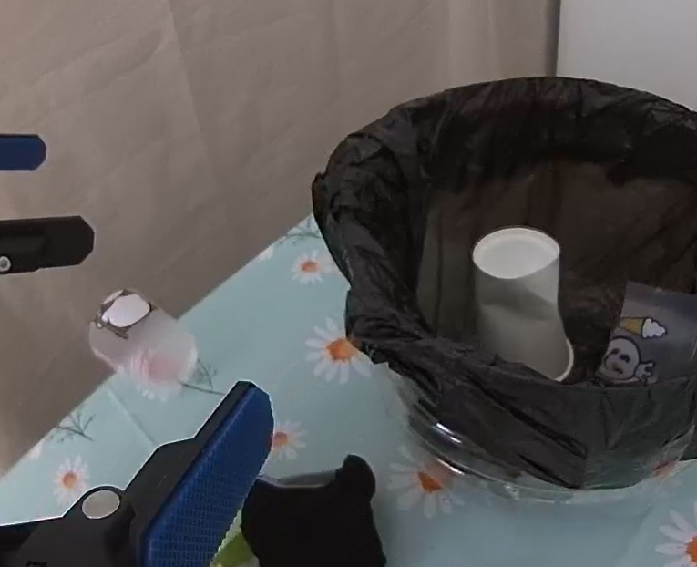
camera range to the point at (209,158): 27.5 in
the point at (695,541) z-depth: 10.9 in
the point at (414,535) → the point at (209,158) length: 20.9 in
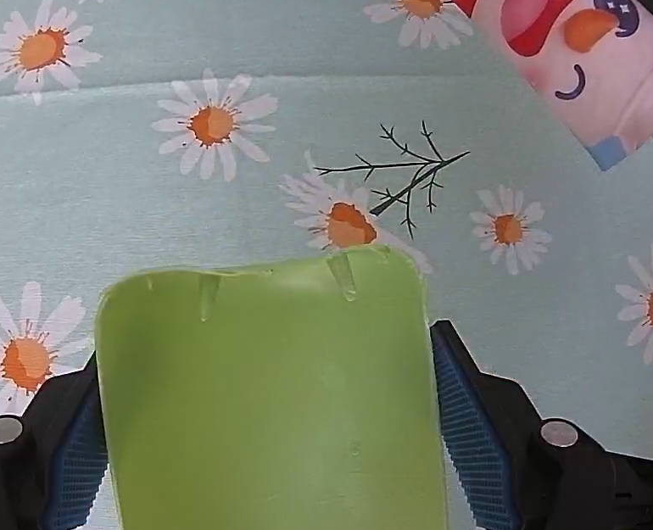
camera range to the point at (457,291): 8.7 in
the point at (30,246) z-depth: 7.9 in
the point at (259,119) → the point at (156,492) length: 6.8 in
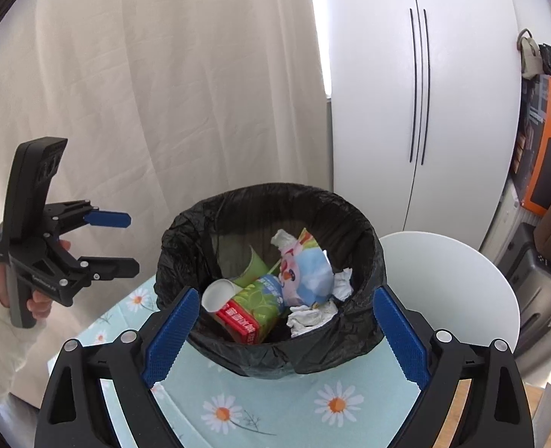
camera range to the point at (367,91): 37.9 in
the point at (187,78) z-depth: 22.0 in
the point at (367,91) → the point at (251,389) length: 48.5 in
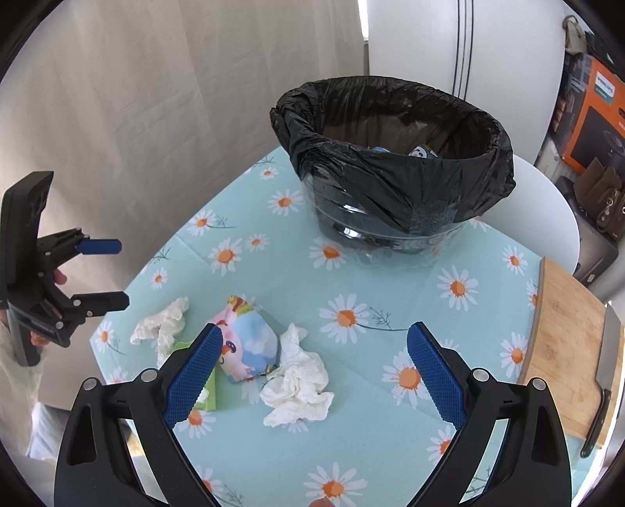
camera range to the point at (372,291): 11.5 in
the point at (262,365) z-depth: 9.3 in
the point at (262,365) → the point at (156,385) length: 7.4 in
